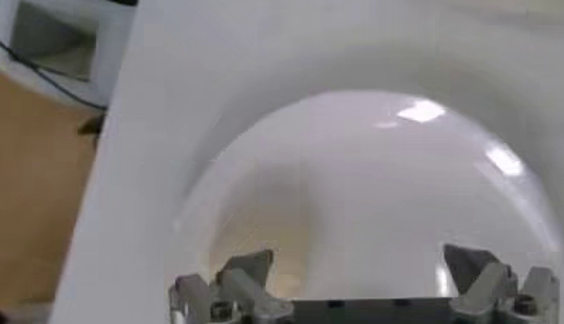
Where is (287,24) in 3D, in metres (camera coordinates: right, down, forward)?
(0.006, -0.116, 0.397)

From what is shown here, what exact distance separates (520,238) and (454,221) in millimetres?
55

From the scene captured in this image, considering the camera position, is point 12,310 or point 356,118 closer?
point 356,118

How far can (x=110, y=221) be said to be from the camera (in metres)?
0.411

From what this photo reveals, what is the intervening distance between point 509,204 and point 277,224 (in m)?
0.189

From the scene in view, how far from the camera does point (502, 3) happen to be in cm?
24.9

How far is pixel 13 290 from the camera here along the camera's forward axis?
1.259 meters

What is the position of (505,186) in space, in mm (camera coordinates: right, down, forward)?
(179, 19, 353)

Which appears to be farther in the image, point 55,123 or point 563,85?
point 55,123

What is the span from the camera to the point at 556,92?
0.366 metres

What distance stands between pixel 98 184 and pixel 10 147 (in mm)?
991

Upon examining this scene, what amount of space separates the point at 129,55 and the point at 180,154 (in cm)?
9.5

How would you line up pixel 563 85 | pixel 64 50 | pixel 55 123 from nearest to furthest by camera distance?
1. pixel 563 85
2. pixel 64 50
3. pixel 55 123

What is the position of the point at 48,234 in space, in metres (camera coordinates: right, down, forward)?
(-0.573, 0.179, 1.247)

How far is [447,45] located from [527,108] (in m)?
0.086

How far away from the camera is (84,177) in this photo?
1.229 metres

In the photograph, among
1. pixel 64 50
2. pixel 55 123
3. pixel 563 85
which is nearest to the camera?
pixel 563 85

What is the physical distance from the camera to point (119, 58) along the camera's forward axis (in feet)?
3.160

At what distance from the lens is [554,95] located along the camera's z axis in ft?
1.201

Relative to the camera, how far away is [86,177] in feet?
4.025

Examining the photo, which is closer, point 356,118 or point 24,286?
point 356,118

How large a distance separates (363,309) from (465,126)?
0.236 meters

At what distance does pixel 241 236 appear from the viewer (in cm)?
38.6
